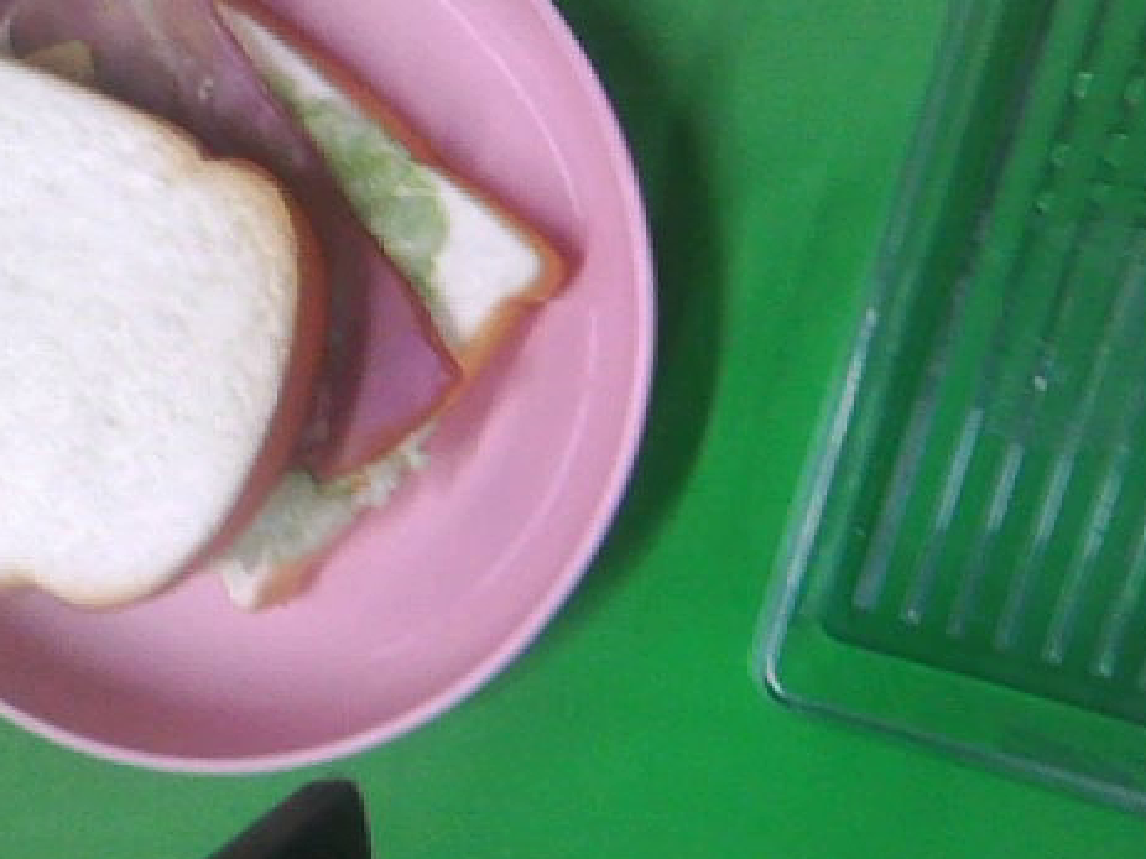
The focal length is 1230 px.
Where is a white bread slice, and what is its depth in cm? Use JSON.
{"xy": [139, 276], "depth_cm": 25.3}
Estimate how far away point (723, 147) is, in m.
0.286
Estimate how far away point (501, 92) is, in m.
0.285
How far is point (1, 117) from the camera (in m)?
0.256
